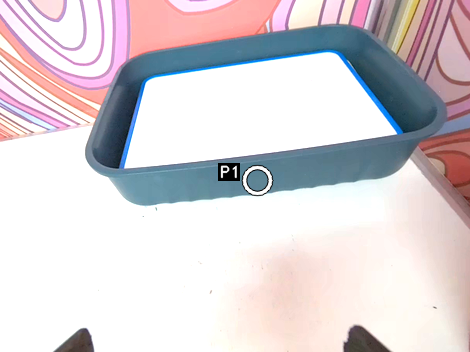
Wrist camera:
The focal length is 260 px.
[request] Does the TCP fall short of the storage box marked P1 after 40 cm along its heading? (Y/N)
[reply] N
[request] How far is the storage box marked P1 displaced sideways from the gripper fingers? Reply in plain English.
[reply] The left/right displacement of the storage box marked P1 relative to the tool tip is 3.3 cm right.
